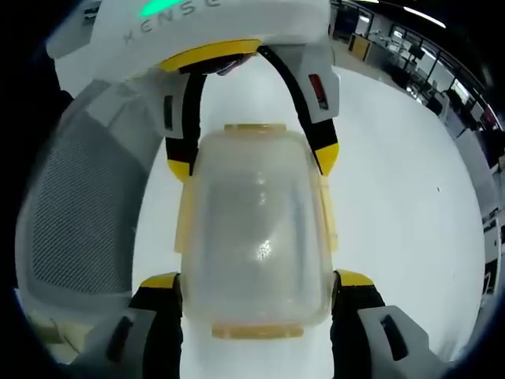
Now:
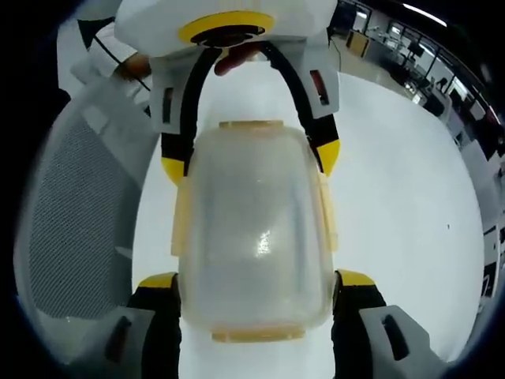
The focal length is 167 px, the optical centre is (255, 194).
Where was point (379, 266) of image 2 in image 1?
[369, 200]
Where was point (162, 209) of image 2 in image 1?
hidden
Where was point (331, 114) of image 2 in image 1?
on the gripper
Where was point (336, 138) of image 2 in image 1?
on the gripper
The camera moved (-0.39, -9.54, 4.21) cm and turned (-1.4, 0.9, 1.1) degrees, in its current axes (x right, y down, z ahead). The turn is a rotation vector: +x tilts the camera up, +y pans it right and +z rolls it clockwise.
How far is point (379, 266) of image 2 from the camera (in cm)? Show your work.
Match in image 1: (369, 200)
Lens distortion: too large to triangulate
Depth: about 16.0 cm
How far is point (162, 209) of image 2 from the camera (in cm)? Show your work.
Match in image 1: hidden, so can't triangulate
Depth: about 19.0 cm
